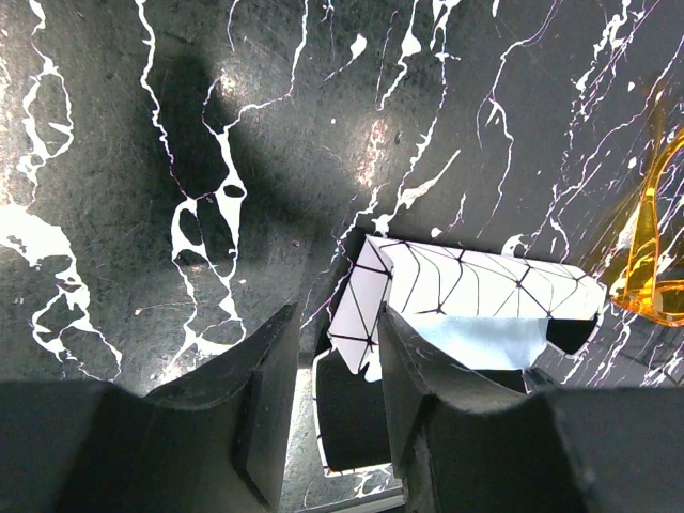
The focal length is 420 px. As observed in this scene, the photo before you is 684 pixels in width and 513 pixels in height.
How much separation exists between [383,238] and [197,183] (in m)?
0.078

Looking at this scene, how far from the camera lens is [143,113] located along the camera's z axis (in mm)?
124

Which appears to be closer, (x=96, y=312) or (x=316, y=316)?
(x=96, y=312)

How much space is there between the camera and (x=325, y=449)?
0.618 feet

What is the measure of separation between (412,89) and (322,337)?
0.115 m

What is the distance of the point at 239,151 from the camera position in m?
0.142

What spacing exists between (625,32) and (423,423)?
21.2 cm

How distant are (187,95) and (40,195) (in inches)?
2.08

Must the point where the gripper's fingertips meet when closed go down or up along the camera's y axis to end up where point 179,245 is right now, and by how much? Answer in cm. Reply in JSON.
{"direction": "up", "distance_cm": 2.5}

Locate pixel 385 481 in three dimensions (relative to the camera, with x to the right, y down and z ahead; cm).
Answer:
(2.9, 15.4, 28.9)

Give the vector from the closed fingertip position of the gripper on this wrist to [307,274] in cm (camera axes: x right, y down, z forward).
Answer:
(-1.3, -1.3, 2.8)

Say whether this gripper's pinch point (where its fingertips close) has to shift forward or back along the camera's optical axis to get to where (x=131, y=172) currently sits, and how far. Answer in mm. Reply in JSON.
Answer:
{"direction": "back", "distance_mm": 19}

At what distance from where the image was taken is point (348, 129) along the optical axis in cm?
15.5

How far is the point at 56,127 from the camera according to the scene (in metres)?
0.117

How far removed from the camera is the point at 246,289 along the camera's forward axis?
168mm

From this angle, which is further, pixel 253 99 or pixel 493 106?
pixel 493 106

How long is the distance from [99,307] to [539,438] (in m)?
0.150

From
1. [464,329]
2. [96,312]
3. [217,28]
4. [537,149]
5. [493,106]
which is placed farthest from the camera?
[464,329]

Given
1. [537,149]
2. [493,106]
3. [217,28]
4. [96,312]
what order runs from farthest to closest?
1. [537,149]
2. [493,106]
3. [96,312]
4. [217,28]

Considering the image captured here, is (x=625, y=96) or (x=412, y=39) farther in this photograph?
(x=625, y=96)

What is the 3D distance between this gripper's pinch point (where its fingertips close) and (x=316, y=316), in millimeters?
44

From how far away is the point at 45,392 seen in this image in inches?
1.32

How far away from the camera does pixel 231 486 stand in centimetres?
6.7

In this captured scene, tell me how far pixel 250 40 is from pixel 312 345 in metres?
0.130

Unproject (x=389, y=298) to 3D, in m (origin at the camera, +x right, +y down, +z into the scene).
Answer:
(0.017, 0.014, 0.158)

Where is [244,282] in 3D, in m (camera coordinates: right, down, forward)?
(-0.040, 0.009, 0.166)

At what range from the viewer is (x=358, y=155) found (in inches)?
6.36
